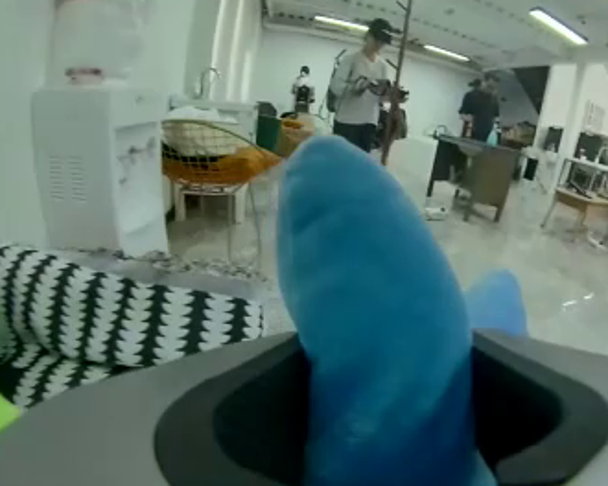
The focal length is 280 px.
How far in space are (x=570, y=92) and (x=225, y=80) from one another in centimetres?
636.8

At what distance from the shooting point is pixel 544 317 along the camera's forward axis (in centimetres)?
110.3

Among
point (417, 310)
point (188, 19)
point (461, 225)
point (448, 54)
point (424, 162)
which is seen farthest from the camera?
point (448, 54)

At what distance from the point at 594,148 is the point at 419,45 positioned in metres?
4.249

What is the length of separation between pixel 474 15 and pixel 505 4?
2.497 ft

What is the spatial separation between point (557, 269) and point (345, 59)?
2266 millimetres

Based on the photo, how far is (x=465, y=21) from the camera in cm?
348.1

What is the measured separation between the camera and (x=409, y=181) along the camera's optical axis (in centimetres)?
359.4

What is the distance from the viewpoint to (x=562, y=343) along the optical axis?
3.060ft

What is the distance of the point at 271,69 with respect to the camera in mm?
5109

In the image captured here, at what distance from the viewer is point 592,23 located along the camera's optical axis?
1.782 metres

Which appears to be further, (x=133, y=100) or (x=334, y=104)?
(x=334, y=104)

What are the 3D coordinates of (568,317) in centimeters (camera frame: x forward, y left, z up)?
(107.4, -138.0, -48.0)

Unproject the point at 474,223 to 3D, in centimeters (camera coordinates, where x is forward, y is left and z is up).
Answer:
(230.6, -159.9, 15.0)

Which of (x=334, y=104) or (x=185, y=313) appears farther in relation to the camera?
(x=334, y=104)

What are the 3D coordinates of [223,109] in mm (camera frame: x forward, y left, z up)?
(1668, 536, 813)

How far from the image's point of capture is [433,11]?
3.504 meters

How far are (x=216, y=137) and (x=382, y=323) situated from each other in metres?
1.185

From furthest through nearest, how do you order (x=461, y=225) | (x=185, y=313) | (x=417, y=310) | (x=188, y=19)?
1. (x=461, y=225)
2. (x=188, y=19)
3. (x=185, y=313)
4. (x=417, y=310)

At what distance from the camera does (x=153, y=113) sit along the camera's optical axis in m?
0.841

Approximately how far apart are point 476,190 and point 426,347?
2761 millimetres

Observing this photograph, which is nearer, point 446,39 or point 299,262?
point 299,262

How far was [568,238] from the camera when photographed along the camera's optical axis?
2.031 metres
